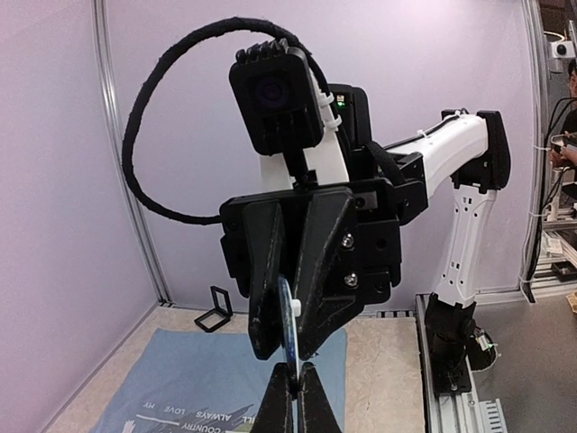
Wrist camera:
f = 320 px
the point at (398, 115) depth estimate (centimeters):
60
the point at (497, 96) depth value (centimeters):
53
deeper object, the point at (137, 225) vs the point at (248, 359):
point at (137, 225)
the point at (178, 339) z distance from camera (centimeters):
71
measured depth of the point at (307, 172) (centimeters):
17
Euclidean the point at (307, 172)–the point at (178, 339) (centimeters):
68
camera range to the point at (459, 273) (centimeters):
44
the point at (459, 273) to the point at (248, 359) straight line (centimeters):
45
